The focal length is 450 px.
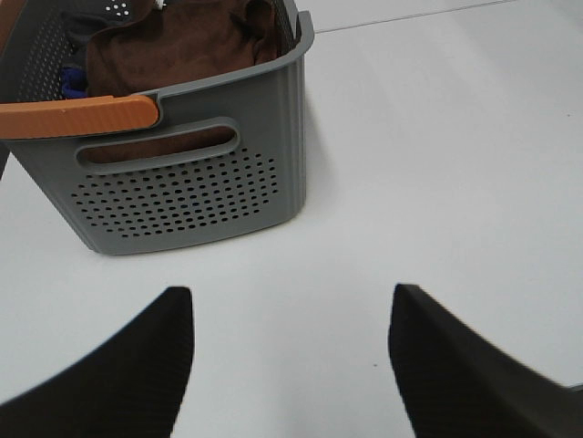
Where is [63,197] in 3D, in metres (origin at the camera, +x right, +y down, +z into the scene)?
(-0.187, -0.001, 0.374)

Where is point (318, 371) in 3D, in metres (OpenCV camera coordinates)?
(0.023, 0.141, 0.369)

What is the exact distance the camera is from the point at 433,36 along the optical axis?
0.687 metres

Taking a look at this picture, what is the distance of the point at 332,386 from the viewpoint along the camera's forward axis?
360 millimetres

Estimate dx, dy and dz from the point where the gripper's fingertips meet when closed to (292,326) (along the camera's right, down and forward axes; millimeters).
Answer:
(3, 80, 275)

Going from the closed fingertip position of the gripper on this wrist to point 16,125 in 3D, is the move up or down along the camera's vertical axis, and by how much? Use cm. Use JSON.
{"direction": "up", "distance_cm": 8.1}

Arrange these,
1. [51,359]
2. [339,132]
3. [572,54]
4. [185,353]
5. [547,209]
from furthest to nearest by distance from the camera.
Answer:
1. [572,54]
2. [339,132]
3. [547,209]
4. [51,359]
5. [185,353]

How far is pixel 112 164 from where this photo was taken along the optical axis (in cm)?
34.9

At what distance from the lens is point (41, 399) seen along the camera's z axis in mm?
69

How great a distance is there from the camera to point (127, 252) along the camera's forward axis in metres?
0.445

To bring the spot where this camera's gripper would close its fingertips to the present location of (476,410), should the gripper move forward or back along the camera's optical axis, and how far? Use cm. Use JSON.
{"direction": "back", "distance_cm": 4.9}

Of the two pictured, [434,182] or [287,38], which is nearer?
[287,38]

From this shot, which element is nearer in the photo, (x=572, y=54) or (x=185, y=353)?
(x=185, y=353)

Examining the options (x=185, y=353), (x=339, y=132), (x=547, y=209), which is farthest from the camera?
(x=339, y=132)

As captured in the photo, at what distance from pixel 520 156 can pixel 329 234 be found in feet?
0.790

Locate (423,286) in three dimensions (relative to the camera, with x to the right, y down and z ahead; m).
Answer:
(0.122, 0.080, 0.413)

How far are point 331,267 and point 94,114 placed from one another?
0.247 meters

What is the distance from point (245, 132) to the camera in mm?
351

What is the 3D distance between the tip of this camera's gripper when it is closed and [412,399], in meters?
0.036

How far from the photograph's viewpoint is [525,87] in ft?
1.941

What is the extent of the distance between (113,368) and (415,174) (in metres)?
0.462

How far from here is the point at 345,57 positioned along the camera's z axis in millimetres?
665

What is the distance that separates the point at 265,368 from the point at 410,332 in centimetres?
29.4

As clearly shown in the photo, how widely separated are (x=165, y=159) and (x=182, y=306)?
0.260 meters

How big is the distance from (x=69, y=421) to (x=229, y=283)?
0.370m

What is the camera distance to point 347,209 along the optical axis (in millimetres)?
477

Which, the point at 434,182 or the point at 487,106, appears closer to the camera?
the point at 434,182
